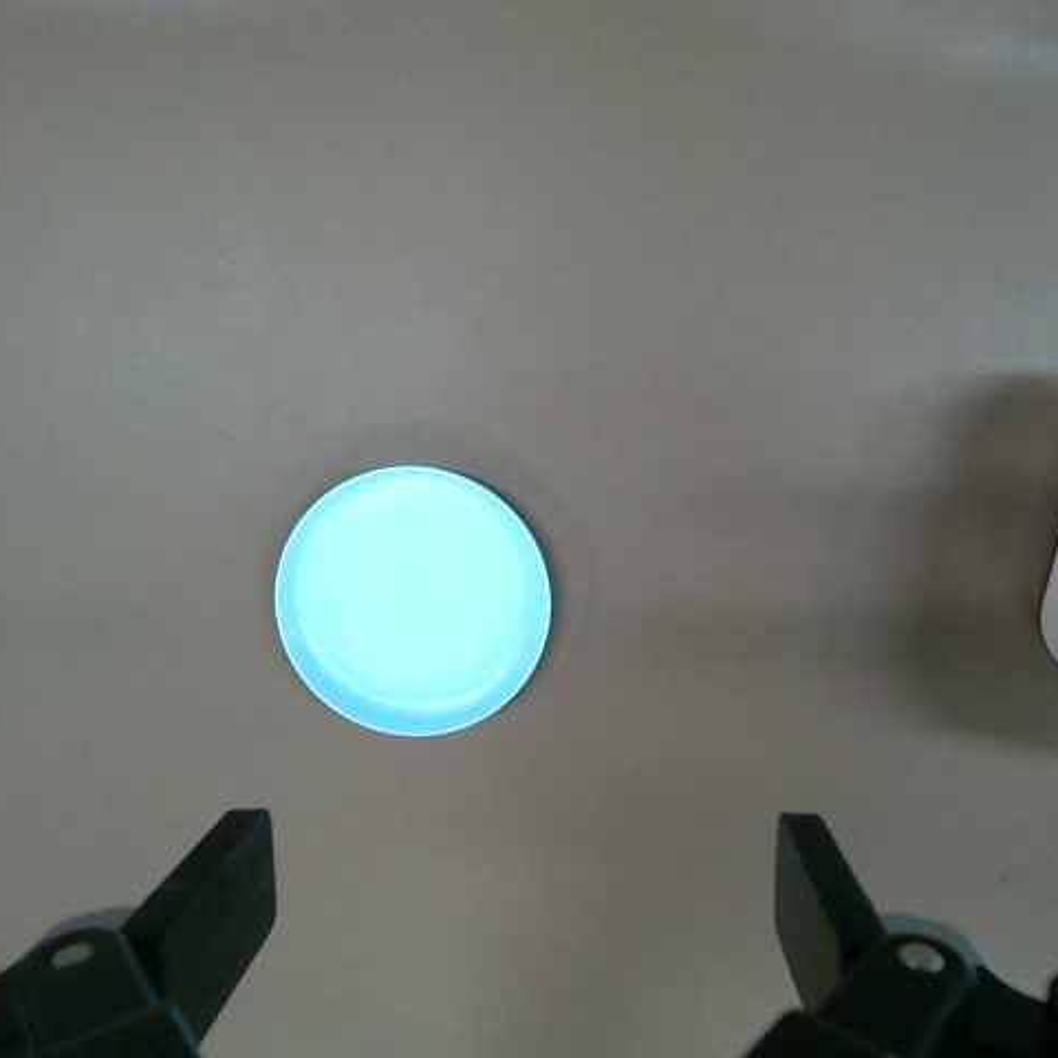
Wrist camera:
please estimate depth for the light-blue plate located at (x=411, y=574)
58.8 centimetres.
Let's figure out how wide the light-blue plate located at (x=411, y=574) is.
18.6 centimetres.
